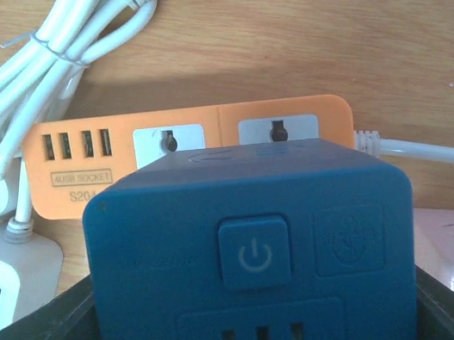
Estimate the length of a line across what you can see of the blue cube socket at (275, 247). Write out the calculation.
Actual size ≈ 5.8 cm
Edge pixels: (87, 247), (413, 247)
Apparent size = 413 - 87 = 326 px
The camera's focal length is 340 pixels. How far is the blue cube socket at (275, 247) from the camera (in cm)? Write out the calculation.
Distance = focal length × actual size / apparent size = 340 × 5.8 / 326 = 6.0 cm
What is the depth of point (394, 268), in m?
0.061
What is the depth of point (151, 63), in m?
0.181
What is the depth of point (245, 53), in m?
0.171
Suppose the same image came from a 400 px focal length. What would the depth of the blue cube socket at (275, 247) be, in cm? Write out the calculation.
Distance = focal length × actual size / apparent size = 400 × 5.8 / 326 = 7.1 cm
